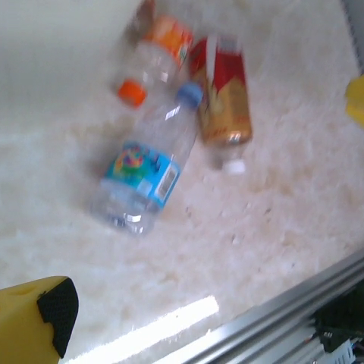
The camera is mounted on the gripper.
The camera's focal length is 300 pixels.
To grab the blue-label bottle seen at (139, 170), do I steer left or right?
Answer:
left
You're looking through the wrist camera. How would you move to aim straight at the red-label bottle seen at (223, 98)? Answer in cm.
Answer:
0.1 centimetres left and 0.4 centimetres up
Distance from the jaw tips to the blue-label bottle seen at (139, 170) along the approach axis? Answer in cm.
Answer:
about 19.9 centimetres
